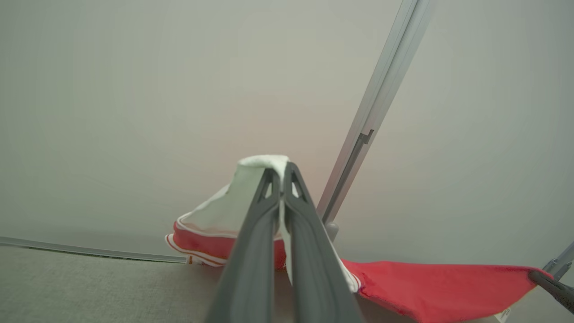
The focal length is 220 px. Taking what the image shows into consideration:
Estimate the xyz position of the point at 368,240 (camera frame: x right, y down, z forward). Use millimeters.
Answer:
(235, 245, 621)

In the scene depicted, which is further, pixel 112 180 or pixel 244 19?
pixel 112 180

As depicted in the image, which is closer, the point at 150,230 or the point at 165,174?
the point at 165,174

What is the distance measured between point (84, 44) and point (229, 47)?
0.237 metres

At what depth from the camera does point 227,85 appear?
1.309 ft

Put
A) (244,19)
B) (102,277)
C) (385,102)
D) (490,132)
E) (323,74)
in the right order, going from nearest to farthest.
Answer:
1. (102,277)
2. (244,19)
3. (323,74)
4. (385,102)
5. (490,132)

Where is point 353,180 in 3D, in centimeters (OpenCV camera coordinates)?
(16.3, 6.2, 53.0)

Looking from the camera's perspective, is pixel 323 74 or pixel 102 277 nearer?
pixel 102 277

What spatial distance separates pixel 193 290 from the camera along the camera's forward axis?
227mm

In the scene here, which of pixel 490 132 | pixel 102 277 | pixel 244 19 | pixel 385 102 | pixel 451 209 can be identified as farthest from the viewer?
pixel 451 209

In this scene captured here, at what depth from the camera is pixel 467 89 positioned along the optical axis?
1.539ft

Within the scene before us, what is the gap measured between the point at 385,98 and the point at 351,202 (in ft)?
0.866

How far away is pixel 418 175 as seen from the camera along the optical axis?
545 mm

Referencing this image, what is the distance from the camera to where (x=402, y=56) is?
16.90 inches

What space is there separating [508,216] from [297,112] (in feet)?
2.411

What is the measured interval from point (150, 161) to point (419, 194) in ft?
2.107

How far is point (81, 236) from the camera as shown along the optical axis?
48.8 cm

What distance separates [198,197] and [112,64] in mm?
293

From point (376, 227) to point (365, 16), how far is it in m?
0.510

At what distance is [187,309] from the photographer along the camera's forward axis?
0.676 feet

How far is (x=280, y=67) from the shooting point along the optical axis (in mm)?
399

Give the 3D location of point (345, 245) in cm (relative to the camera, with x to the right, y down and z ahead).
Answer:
(17.0, 25.8, 62.2)

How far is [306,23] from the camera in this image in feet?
1.238
